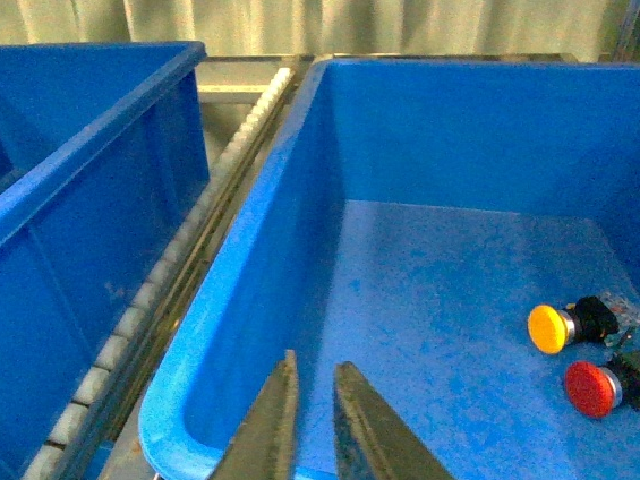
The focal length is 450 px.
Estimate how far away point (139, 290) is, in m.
0.47
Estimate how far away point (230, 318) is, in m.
0.21
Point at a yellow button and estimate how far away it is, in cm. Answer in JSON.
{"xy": [549, 328], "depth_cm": 35.8}
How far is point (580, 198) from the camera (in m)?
0.50
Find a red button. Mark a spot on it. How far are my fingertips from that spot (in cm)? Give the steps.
Where the fingertips would meet: pixel (311, 375), depth ≈ 10.0 cm
Red button: pixel (591, 388), depth ≈ 31.4 cm
Forward = object depth − fingertip depth = 31.4 − 10.0 = 21.4 cm
Right of the fingertips ≈ 21.4 cm
Down from the fingertips ≈ 5.8 cm
Total distance = √(forward² + right² + down²) = √(21.4² + 21.4² + 5.8²) = 30.8 cm
